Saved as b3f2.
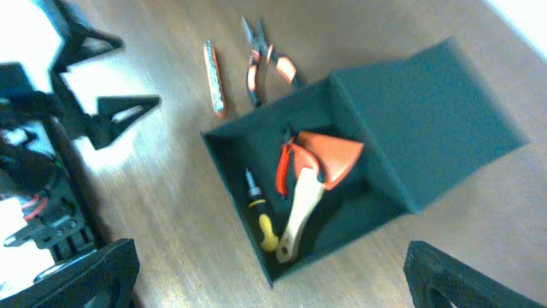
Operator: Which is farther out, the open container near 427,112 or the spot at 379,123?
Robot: I think the open container near 427,112.
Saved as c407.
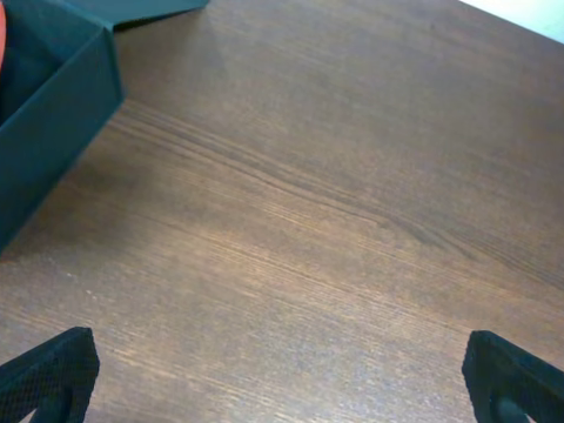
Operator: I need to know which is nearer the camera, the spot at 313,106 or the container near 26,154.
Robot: Should be the container near 26,154.
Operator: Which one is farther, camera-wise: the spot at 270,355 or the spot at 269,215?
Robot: The spot at 269,215.
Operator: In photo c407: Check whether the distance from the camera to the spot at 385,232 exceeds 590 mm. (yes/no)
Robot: no
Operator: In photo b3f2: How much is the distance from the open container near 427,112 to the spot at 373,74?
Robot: Approximately 104 mm.
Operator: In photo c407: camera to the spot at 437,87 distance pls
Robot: It's roughly 472 mm from the lens.
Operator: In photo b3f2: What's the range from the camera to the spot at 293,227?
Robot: Depth: 371 mm.
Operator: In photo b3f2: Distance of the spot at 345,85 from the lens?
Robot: Roughly 370 mm.
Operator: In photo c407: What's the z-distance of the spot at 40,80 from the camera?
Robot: 339 mm, roughly.
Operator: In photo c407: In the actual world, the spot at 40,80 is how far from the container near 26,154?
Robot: approx 118 mm
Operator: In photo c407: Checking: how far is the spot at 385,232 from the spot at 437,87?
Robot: 226 mm
